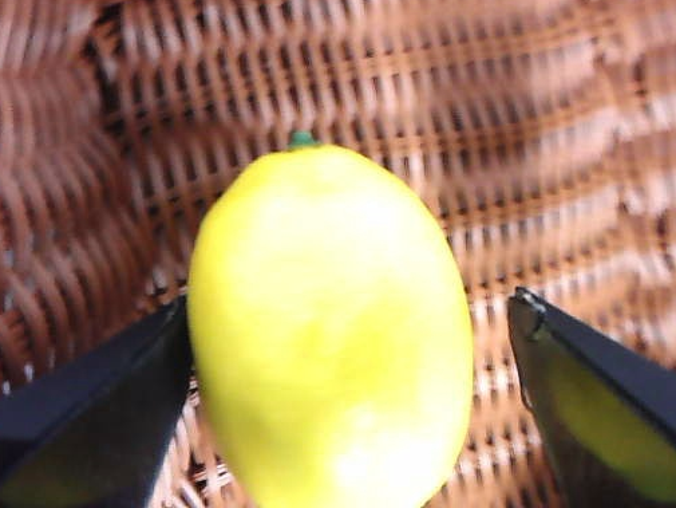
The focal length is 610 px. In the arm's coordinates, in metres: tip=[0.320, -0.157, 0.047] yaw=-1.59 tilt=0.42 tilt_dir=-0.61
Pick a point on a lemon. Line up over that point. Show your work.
Lemon: at (332, 327)
Where the gripper would land: (355, 310)
Gap right in the picture ≈ -0.010 m
Gap up in the picture ≈ 0.003 m
Picture right, in the arm's axes = (cos(yaw), sin(yaw)) = (cos(-1.59), sin(-1.59)) = (-0.019, -1.000)
Picture up, in the arm's axes = (-sin(yaw), cos(yaw)) = (1.000, -0.019)
Move = gap right × picture right + gap up × picture up = -0.010 × (-0.019, -1.000) + 0.003 × (1.000, -0.019) = (0.003, 0.010) m
Goal = tip + move = (0.320, -0.157) + (0.003, 0.010) = (0.323, -0.147) m
Distance to move = √(0.003² + 0.010²) = 0.010 m
Lined up before moving (within 0.02 m)? 0.010 < 0.02, so yes
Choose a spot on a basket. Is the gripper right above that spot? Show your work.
Basket: at (360, 26)
Where the gripper would land: (355, 310)
Gap right in the picture ≈ 0.010 m
Gap up in the picture ≈ 0.069 m
Picture right, in the arm's axes = (cos(yaw), sin(yaw)) = (cos(-1.59), sin(-1.59)) = (-0.019, -1.000)
Picture up, in the arm's axes = (-sin(yaw), cos(yaw)) = (1.000, -0.019)
Move = gap right × picture right + gap up × picture up = 0.010 × (-0.019, -1.000) + 0.069 × (1.000, -0.019) = (0.069, -0.011) m
Goal = tip + move = (0.320, -0.157) + (0.069, -0.011) = (0.389, -0.168) m
Distance to move = √(0.069² + (-0.011)²) = 0.070 m
Lined up (within 0.02 m)? 0.070 ≥ 0.02, so no
